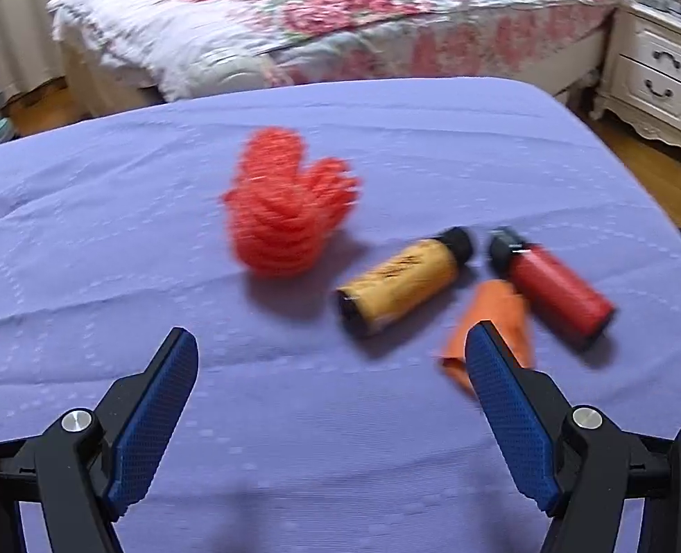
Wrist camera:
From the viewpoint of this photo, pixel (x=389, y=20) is 0.57 m away.
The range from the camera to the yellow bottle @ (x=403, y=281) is 0.18 m.
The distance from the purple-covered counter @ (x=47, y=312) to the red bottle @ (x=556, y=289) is 0.25 m.
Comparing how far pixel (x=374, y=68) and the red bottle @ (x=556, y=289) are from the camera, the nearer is the red bottle @ (x=556, y=289).
